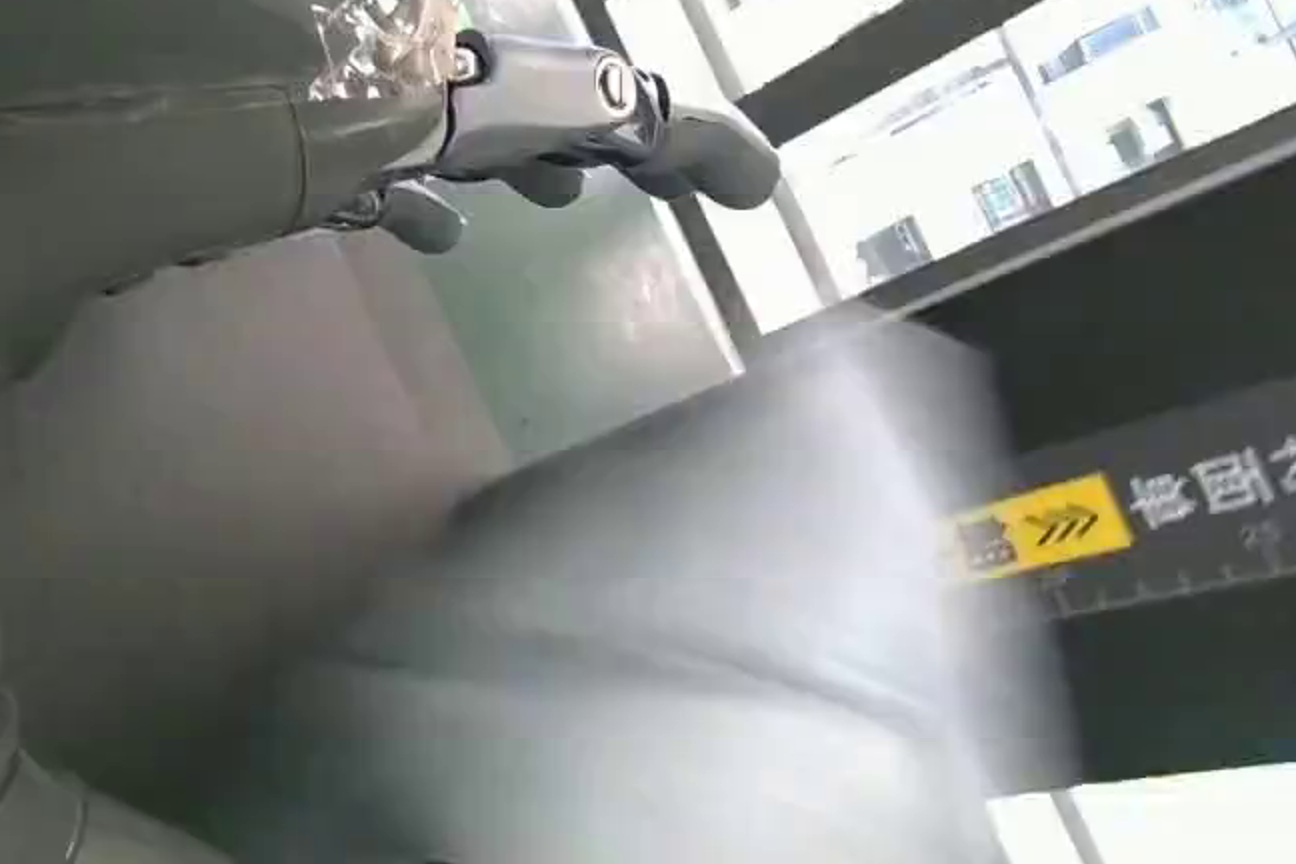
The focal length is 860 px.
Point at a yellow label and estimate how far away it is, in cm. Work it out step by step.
Position in the image: (1057, 525)
Edges: (1029, 492), (1047, 564)
Size in the image = √((1047 - 1029)² + (564 - 492)²) = 74 px
Physical size ≈ 2.1 cm
Distance from the camera = focal length × physical size / size in the image = 860 × 2.1 / 74 = 24.4 cm
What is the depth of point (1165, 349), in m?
0.210
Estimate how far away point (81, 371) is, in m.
0.237
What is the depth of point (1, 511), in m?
0.206
